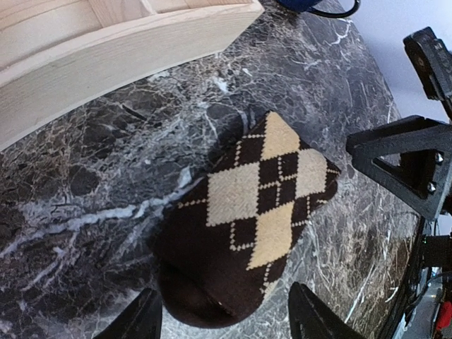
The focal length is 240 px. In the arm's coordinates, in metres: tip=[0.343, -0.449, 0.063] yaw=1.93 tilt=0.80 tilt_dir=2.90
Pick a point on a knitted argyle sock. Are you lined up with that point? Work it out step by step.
Knitted argyle sock: pixel (254, 205)
Where the gripper would land, going straight down: (191, 280)
Error right in the image ≈ 0.040 m
Error up in the image ≈ 0.042 m
Image right, in the arm's axes = (cos(yaw), sin(yaw)) = (cos(1.93), sin(1.93)) = (-0.352, 0.936)
Image up, in the arm's axes = (-sin(yaw), cos(yaw)) = (-0.936, -0.352)
Move = error right × image right + error up × image up = 0.040 × (-0.352, 0.936) + 0.042 × (-0.936, -0.352) = (-0.053, 0.023) m
New position = tip + move = (0.343, -0.449) + (-0.053, 0.023) = (0.290, -0.426) m
Distance to move = √((-0.053)² + 0.023²) = 0.058 m
Lined up (within 0.02 m)? 0.058 ≥ 0.02, so no
